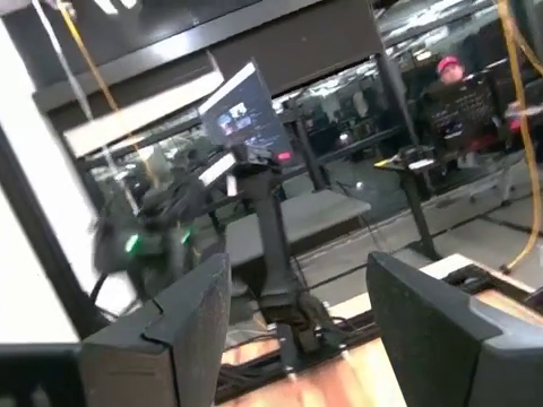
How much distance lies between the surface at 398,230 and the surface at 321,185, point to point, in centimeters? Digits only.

232.0

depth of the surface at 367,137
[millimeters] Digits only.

3659

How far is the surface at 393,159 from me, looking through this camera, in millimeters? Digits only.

2852

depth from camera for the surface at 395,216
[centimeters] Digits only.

383.9

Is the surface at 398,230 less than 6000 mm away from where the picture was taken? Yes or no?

yes

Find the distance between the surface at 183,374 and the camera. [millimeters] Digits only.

64

